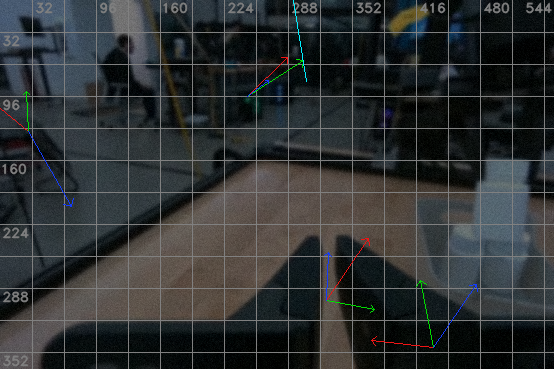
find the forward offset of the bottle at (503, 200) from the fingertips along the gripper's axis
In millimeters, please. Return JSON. {"answer_mm": 161}
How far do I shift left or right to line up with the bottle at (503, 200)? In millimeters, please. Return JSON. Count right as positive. {"right_mm": 165}
